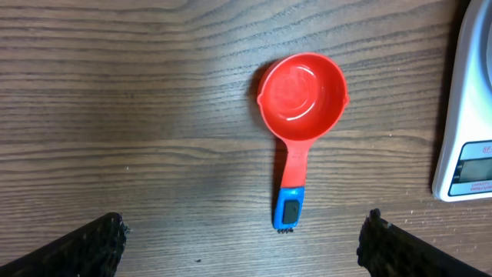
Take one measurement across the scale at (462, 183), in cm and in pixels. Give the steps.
Physical size ≈ 15.8 cm
Edges: (462, 25), (462, 200)
Apparent size = 200 - 25 = 175 px
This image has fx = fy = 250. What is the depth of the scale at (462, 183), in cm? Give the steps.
Distance from the camera = focal length * physical size / apparent size = 250 * 15.8 / 175 = 22.6 cm
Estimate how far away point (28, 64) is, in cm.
17.6
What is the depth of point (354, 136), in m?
0.22
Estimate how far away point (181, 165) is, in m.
0.21
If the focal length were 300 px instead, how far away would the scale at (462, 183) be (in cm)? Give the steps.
Distance from the camera = focal length * physical size / apparent size = 300 * 15.8 / 175 = 27.1 cm
